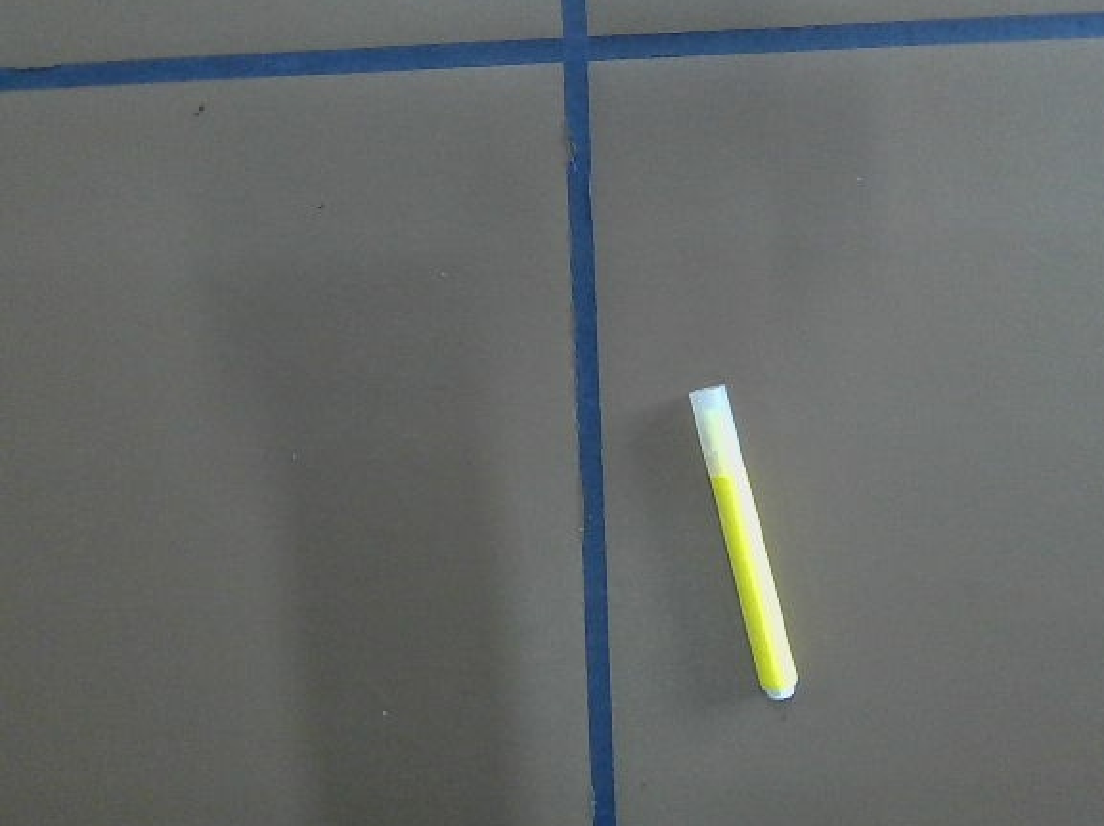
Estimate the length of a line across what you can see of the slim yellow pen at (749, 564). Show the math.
Real size ~ 13.0 cm
Edges: (707, 390), (782, 698)
Apparent size = sqrt((782 - 707)**2 + (698 - 390)**2) = 317 px
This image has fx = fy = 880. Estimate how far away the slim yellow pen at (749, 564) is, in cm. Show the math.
Distance = focal length * real size / apparent size = 880 * 13.0 / 317 = 36.1 cm
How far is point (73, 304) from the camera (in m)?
0.38
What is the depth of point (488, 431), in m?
0.37
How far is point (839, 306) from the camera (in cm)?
36.8
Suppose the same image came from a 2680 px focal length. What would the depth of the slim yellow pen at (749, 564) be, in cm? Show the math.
Distance = focal length * real size / apparent size = 2680 * 13.0 / 317 = 109.9 cm
